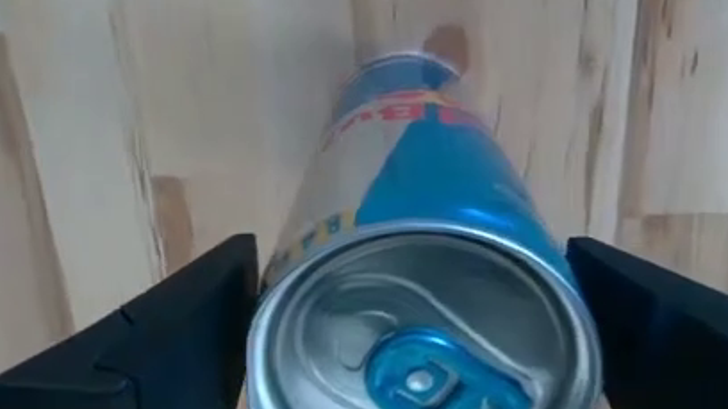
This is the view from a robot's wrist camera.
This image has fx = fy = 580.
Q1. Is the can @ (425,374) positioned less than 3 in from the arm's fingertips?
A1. yes

